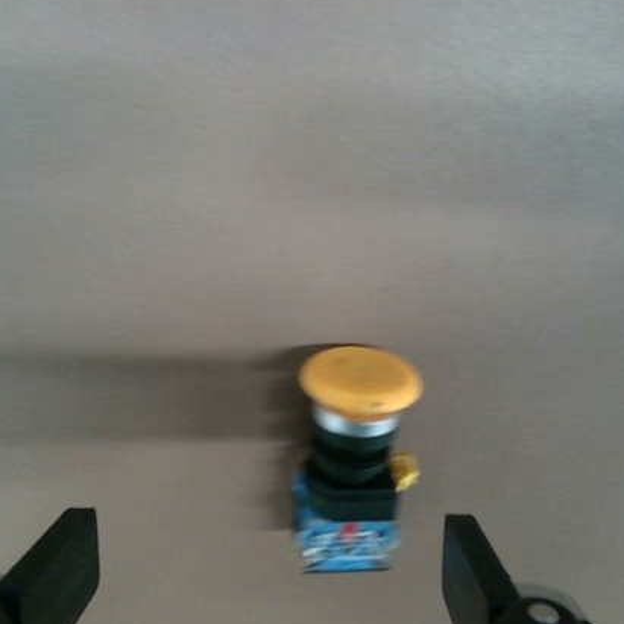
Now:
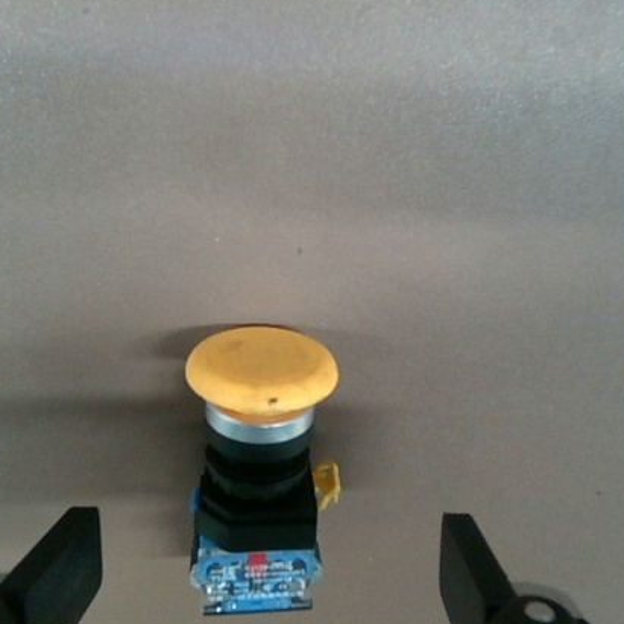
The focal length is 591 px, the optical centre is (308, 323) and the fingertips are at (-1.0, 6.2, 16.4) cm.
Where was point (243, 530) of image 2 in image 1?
[339, 505]
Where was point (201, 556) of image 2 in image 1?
[304, 525]
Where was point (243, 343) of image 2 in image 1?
[346, 360]
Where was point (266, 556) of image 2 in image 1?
[357, 526]
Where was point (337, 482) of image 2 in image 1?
[414, 467]
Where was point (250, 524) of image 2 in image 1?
[345, 500]
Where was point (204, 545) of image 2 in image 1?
[307, 516]
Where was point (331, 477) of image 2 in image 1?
[406, 465]
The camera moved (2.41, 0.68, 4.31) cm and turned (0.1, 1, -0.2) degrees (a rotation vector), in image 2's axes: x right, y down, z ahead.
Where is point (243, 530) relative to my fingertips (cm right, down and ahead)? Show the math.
In image 1: (339, 505)
Lens distortion: small
Without the rotation = (339, 505) rotated by (-0.1, -1, 0.2) degrees = (328, 506)
Disparity in x = 328 - 243 = 85 px
Pixels from centre = 328 - 308 = 20 px
Depth = (focal length * move right - pixels from centre * move ahead) / disparity = (591 * 2.41 - 20 * 4.31) / 85 = (1424.31 - 86.2) / 85 = 1338.11 / 85 = 15.7 cm
Right of the camera = (x - centre x) * depth / focal length = (243 - 308) * 15.7 / 591 = -1.7 cm
Down from the camera = (y - centre y) * depth / focal length = (530 - 323) * 15.7 / 591 = 5.5 cm
From the fingertips = (right, down, depth) - fingertips = (-1.7, 5.5, 15.7) - (-1.0, 6.2, 16.4) = (-0.7, -0.7, -0.7) cm
Between the fingers? yes
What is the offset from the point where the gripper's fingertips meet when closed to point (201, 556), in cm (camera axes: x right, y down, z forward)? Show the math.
In image 1: (304, 525)
Lens distortion: small
Without the rotation = (304, 525) rotated by (-0.1, -1, 0.2) degrees = (293, 526)
Disparity in x = 293 - 201 = 92 px
Pixels from centre = 293 - 308 = -15 px
Depth = (focal length * move right - pixels from centre * move ahead) / disparity = (591 * 2.41 - (-15) * 4.31) / 92 = (1424.31 - (-64.65)) / 92 = 1488.96 / 92 = 16.2 cm
Right of the camera = (x - centre x) * depth / focal length = (201 - 308) * 16.2 / 591 = -2.9 cm
Down from the camera = (y - centre y) * depth / focal length = (556 - 323) * 16.2 / 591 = 6.4 cm
From the fingertips = (right, down, depth) - fingertips = (-2.9, 6.4, 16.2) - (-1.0, 6.2, 16.4) = (-1.9, 0.2, -0.2) cm
Between the fingers? yes
